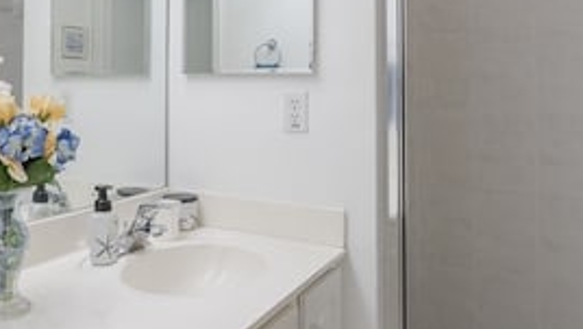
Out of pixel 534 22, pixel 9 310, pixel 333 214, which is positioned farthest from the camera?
pixel 534 22

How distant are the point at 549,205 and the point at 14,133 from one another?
6.12ft

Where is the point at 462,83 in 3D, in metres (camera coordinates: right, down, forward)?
(0.60, -0.31, 2.25)

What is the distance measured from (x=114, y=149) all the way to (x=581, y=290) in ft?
5.34

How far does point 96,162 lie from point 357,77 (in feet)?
2.40

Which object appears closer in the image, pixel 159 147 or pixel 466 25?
pixel 159 147

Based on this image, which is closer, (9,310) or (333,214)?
(9,310)

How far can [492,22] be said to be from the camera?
219cm

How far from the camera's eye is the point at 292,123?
4.99 feet

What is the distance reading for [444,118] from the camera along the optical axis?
229 cm

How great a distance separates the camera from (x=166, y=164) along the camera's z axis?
1668mm

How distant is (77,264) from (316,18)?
0.85 metres

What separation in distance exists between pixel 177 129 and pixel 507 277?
52.3 inches

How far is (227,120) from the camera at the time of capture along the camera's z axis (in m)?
1.60

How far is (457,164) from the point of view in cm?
229

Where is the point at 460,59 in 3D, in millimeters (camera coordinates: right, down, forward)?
(596, -399, 2239)

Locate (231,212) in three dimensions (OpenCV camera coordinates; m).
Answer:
(-0.18, 0.13, 1.60)

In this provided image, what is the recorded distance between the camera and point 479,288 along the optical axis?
2.32 m

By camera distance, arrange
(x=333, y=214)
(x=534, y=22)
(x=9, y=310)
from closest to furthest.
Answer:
(x=9, y=310) → (x=333, y=214) → (x=534, y=22)

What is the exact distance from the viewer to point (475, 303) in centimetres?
233

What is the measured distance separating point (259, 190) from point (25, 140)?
2.58 ft

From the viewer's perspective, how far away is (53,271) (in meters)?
1.21

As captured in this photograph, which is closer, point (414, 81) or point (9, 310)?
point (9, 310)
